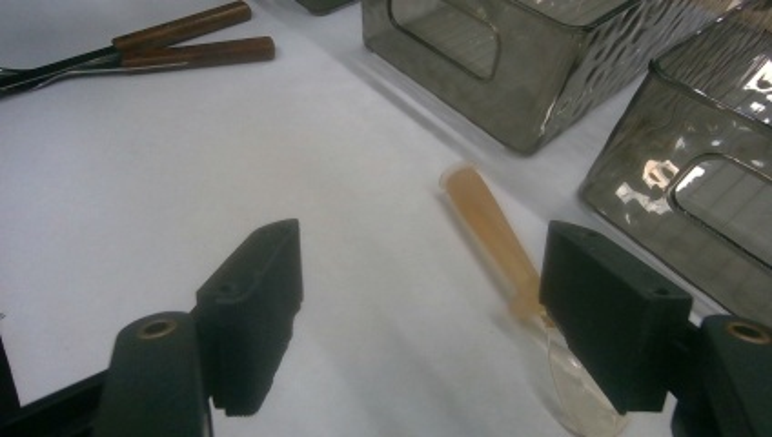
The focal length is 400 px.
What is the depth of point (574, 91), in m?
0.200
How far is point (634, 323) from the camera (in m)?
0.070
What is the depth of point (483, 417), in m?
0.146
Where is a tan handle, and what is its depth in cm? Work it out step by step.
Location: (476, 204)
Edge pixels: (455, 168), (537, 314)
Apparent span = sqrt((537 - 455)**2 + (314 - 168)**2) = 167 px
Physical span ~ 7.9 cm
Distance from the camera = focal length * physical span / apparent span = 400 * 7.9 / 167 = 18.9 cm
